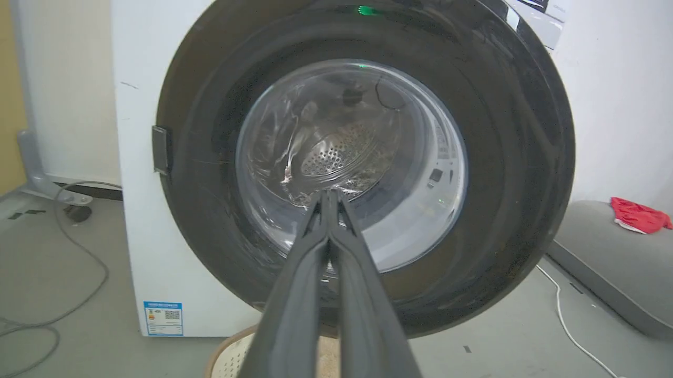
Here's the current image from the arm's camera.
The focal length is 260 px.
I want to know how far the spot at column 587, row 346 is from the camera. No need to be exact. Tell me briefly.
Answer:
The depth is 82 cm.
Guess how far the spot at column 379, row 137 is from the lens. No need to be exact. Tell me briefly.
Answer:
46 cm or so.
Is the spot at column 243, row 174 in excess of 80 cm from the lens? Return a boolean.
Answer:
false
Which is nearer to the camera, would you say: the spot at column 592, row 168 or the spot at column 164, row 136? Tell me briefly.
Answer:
It looks like the spot at column 164, row 136 is nearer.
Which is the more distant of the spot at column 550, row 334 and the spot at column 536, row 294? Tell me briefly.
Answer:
The spot at column 536, row 294 lies farther out.
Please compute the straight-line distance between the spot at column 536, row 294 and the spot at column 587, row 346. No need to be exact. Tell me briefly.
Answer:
Straight line: 23 cm.
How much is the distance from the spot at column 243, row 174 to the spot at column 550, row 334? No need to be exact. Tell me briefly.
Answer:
It's about 112 cm.
